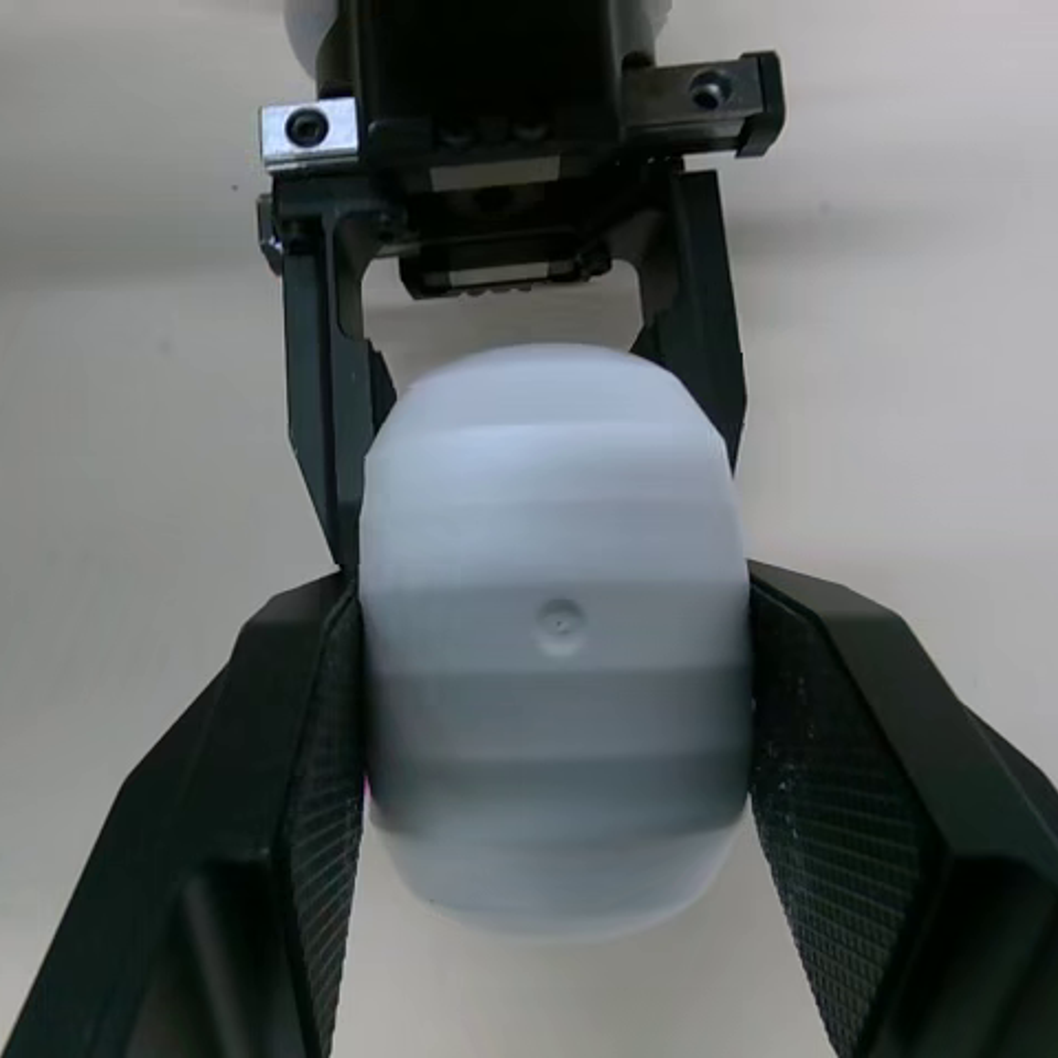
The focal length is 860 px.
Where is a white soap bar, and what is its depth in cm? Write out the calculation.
Pixel: (556, 583)
Edges: (369, 650), (746, 632)
Apparent size = √((746 − 369)² + (650 − 632)²) = 377 px
Real size ≈ 3.8 cm
Depth = focal length × real size ÷ apparent size = 860 × 3.8 ÷ 377 = 8.7 cm
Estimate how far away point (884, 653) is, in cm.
7.0
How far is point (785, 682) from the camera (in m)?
0.080
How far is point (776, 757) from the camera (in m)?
0.083
